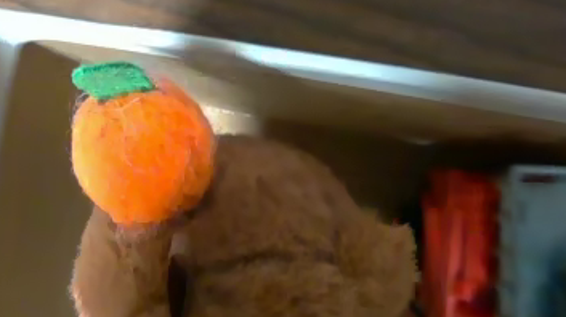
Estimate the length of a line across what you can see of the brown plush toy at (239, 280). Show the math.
Actual span ≈ 5.9 cm
Edges: (72, 282), (415, 279)
Apparent span = √((415 − 72)² + (282 − 279)²) = 343 px
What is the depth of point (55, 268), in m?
0.139
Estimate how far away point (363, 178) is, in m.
0.182
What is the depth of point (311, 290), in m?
0.077
